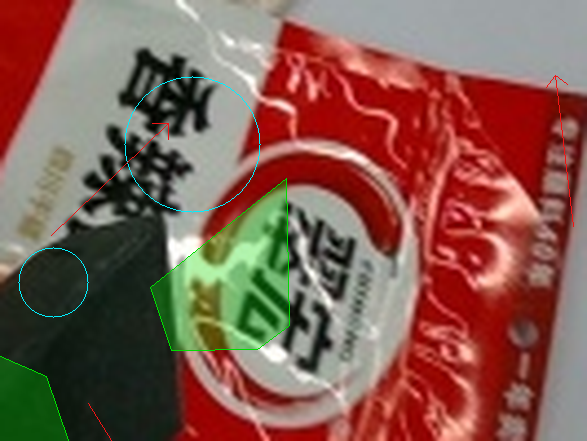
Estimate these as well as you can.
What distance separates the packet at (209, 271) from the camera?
approximately 274 mm
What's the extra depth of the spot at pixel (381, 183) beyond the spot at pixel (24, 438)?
approximately 217 mm
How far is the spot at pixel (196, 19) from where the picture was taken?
approximately 300 mm
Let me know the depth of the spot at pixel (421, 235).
approximately 285 mm
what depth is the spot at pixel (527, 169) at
approximately 290 mm
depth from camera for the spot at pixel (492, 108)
approximately 298 mm
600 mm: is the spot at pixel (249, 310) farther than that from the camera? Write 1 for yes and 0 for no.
0
